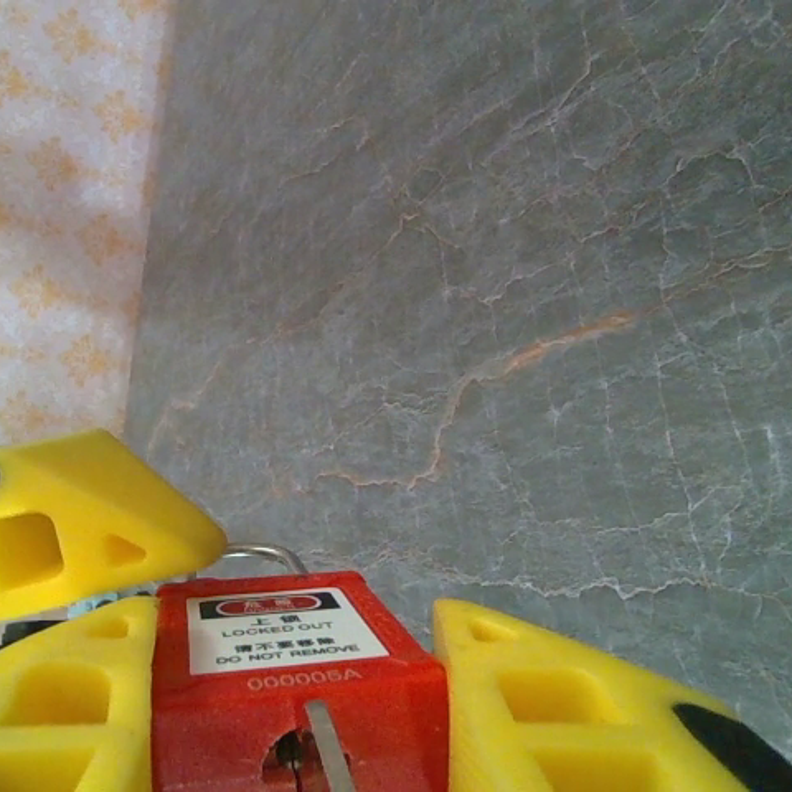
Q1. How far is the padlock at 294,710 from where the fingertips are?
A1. Approx. 2.2 cm.

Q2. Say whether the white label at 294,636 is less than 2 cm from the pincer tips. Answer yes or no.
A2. Yes.

